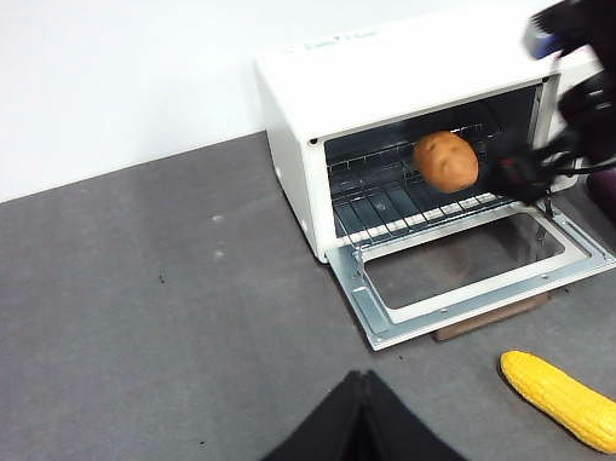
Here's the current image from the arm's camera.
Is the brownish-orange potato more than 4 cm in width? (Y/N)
Y

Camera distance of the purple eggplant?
Around 69.9 cm.

